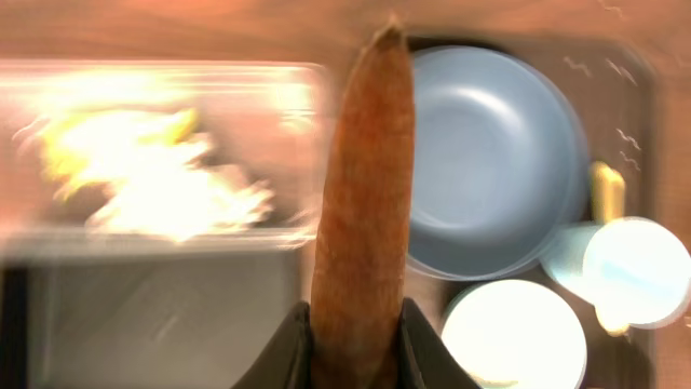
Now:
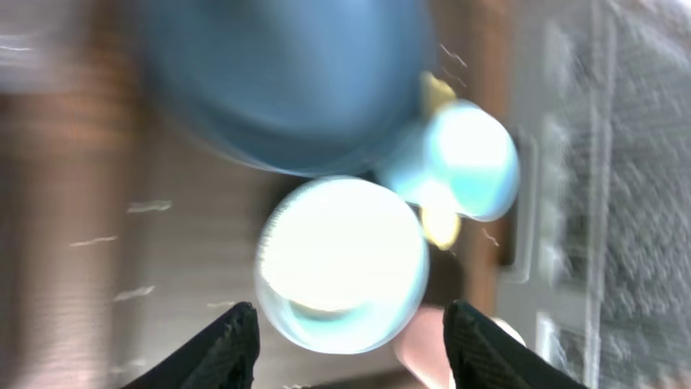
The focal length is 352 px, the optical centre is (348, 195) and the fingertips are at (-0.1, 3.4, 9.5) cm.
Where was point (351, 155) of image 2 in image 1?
[523, 258]
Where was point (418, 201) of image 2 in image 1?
[586, 299]
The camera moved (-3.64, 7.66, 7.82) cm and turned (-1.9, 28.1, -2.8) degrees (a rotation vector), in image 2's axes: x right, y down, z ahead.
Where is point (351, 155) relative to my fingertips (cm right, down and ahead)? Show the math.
Same point in image 1: (523, 258)
Lens distortion: small
Without the rotation = (523, 258) rotated by (1.9, -28.1, 2.8) degrees = (335, 244)
Parallax in y = 244 - 155 = 89 px
Pixels from centre = 244 - 195 = 49 px
Depth = (focal length * move down - pixels from centre * move ahead) / parallax = (352 * 7.66 - 49 * 7.82) / 89 = (2696.32 - 383.18) / 89 = 2313.14 / 89 = 26.0 cm
Right of the camera = (x - centre x) * depth / focal length = (351 - 348) * 26.0 / 352 = 0.2 cm
Down from the camera = (y - centre y) * depth / focal length = (155 - 195) * 26.0 / 352 = -3.0 cm
From the fingertips = (right, down, depth) - fingertips = (0.2, -3.0, 26.0) - (-0.1, 3.4, 9.5) = (0.3, -6.4, 16.5) cm
Between the fingers? no
